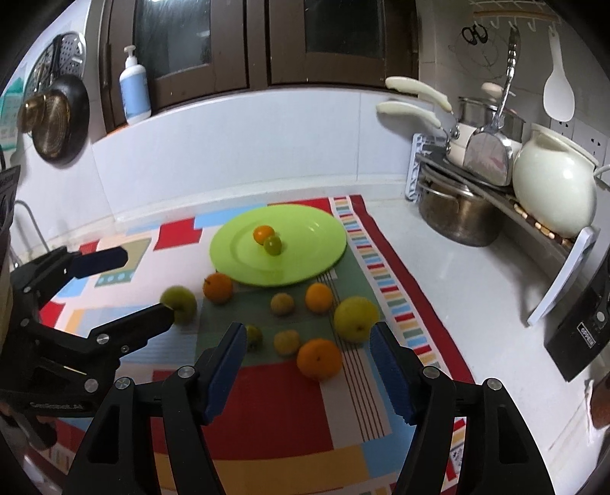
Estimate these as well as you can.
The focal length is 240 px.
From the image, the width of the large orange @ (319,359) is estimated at 4.1 cm.
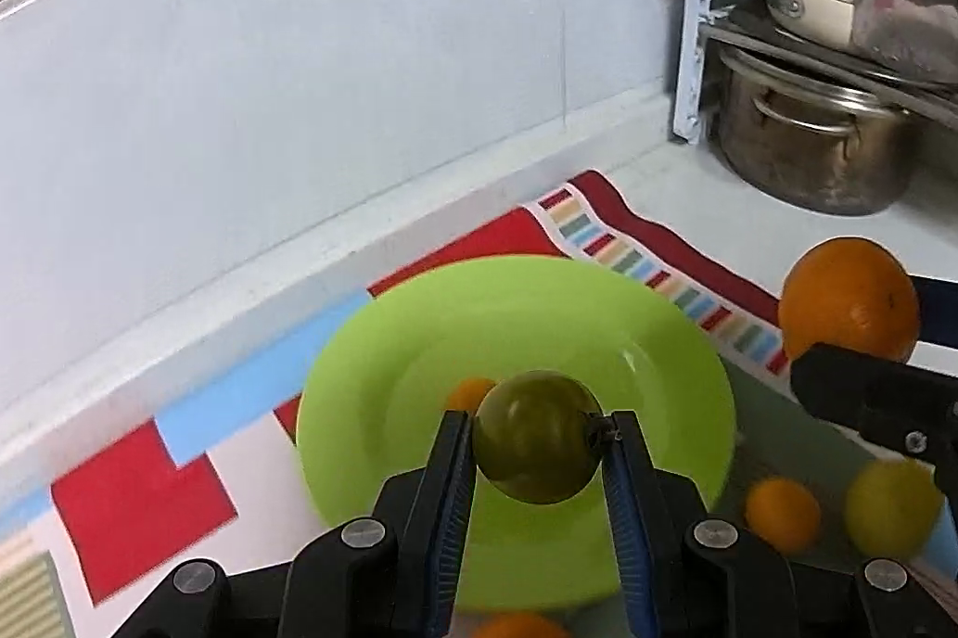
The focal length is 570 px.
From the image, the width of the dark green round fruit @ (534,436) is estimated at 2.3 cm.
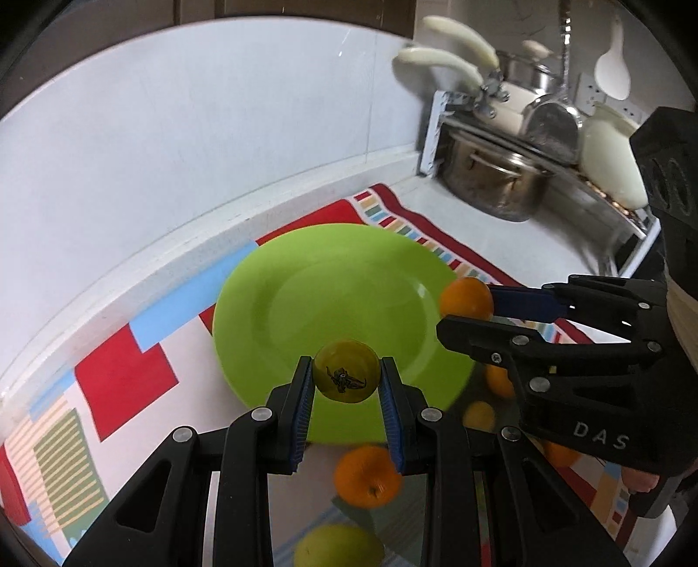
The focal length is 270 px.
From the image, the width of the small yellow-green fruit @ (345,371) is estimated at 2.9 cm.
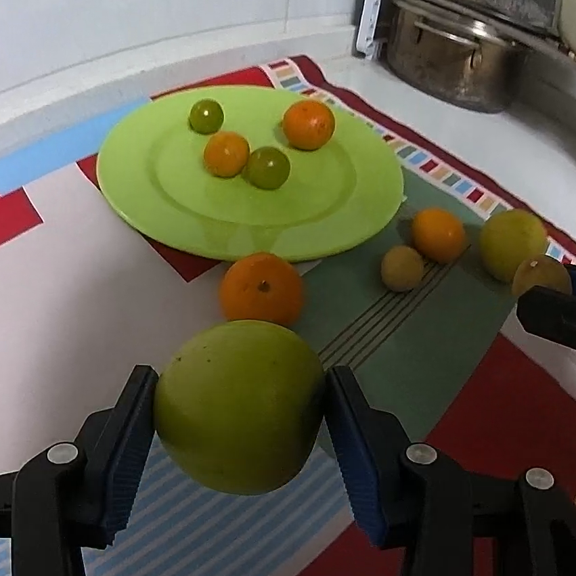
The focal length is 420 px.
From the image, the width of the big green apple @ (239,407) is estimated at 4.3 cm.
